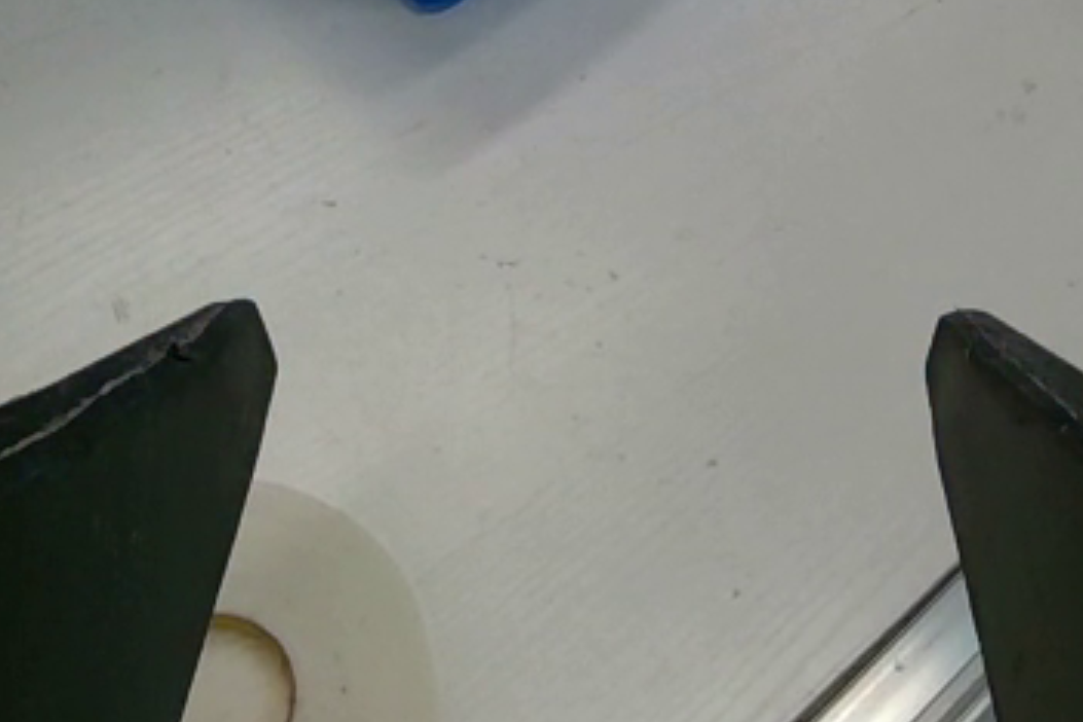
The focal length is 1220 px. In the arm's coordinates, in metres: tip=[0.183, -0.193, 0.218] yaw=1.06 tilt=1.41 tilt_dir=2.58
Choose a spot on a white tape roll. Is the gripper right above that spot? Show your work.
White tape roll: at (307, 680)
Spot straight below the gripper: (400, 618)
Offset right in the image ≈ -0.022 m
Offset up in the image ≈ -0.017 m
Image right, in the arm's axes = (cos(yaw), sin(yaw)) = (cos(1.06), sin(1.06)) = (0.489, 0.872)
Image up, in the arm's axes = (-sin(yaw), cos(yaw)) = (-0.872, 0.489)
Move = offset right × image right + offset up × image up = -0.022 × (0.489, 0.872) + (-0.017) × (-0.872, 0.489) = (0.004, -0.027) m
New position = tip + move = (0.183, -0.193) + (0.004, -0.027) = (0.187, -0.220) m
Length of the move = √(0.004² + (-0.027)²) = 0.027 m
Lined up (within 0.02 m)? 0.027 ≥ 0.02, so no
